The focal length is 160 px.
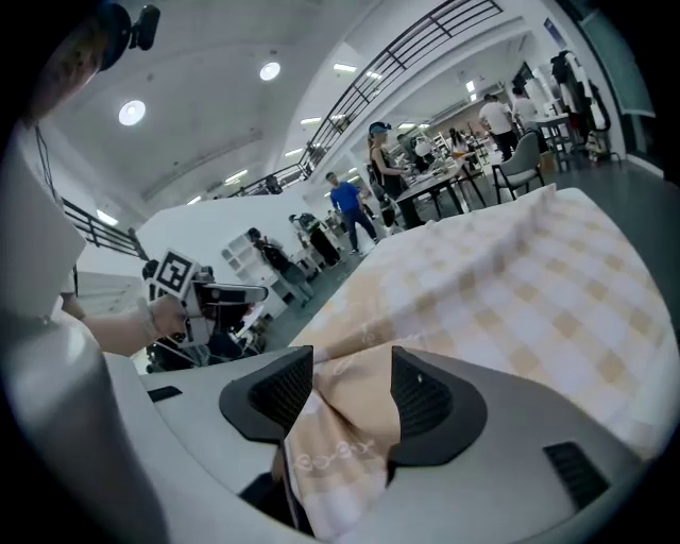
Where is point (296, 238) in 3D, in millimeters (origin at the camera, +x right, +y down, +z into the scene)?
(-1333, -837, 4005)

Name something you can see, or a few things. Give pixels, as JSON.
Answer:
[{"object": "cloth", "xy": [346, 425]}]

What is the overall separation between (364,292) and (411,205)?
182.5 cm

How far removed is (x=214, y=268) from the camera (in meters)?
2.692

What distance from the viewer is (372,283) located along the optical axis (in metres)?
0.451

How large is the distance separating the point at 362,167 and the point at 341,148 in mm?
874

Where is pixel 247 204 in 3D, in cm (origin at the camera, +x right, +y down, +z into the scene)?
(-243.9, -159.7, 332.3)

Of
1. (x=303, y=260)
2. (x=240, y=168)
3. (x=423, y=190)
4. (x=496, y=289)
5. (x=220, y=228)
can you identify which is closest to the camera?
(x=496, y=289)

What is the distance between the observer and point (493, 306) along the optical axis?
17.5cm

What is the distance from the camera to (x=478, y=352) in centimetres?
14.8

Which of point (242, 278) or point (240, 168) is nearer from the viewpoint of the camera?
point (242, 278)

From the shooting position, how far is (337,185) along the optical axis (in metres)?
2.694

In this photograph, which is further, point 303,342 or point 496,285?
point 303,342

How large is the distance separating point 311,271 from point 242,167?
655.1cm

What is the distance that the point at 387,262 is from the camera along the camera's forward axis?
1.616 feet

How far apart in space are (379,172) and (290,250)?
113.00 inches

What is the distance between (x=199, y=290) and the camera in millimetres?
196

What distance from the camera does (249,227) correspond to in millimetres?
3280
